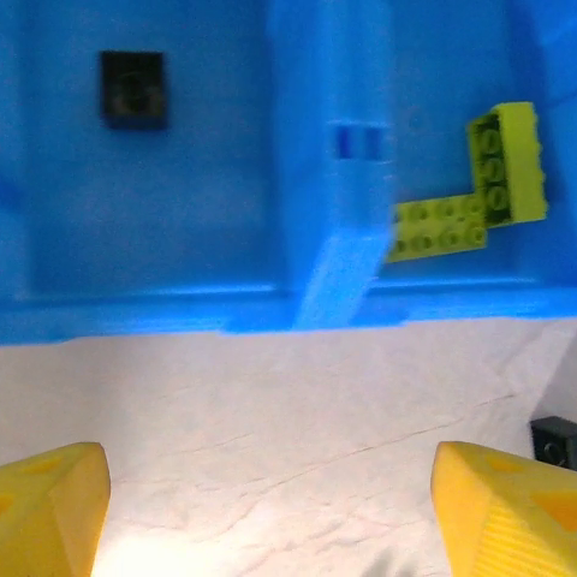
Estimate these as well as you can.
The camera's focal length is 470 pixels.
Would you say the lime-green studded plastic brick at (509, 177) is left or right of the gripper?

right

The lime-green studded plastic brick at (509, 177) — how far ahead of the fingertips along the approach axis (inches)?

7.2 in

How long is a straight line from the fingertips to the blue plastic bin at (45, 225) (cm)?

19.9 cm

